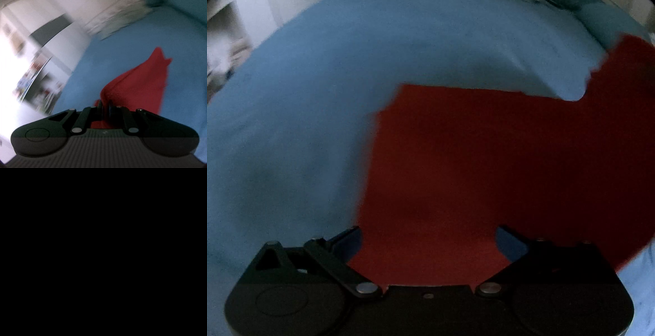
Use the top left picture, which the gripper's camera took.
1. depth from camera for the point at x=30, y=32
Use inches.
It's roughly 31.0 in from the lens.
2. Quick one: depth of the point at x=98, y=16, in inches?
Depth: 46.4 in.
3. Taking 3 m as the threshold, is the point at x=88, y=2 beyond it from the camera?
no
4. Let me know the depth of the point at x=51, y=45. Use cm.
It's roughly 103.2 cm from the lens.
